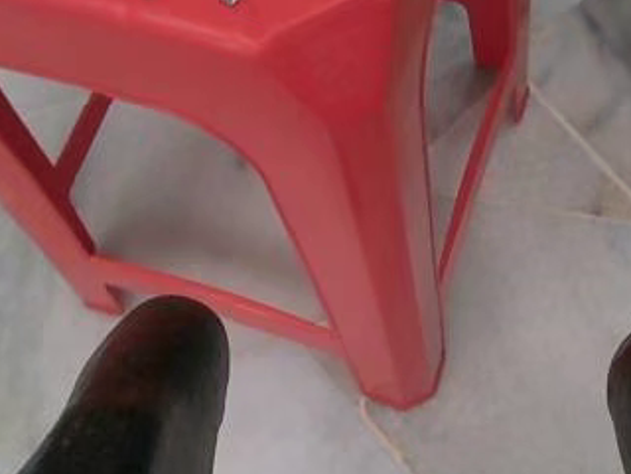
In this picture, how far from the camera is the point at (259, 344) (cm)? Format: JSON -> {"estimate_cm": 69.5}
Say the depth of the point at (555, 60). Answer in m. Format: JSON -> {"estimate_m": 0.763}
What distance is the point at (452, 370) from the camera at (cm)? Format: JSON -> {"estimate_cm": 66.5}
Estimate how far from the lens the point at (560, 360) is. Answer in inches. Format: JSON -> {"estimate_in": 25.8}
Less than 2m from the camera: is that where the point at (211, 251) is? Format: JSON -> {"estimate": true}
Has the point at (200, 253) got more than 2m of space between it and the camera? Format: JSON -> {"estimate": false}
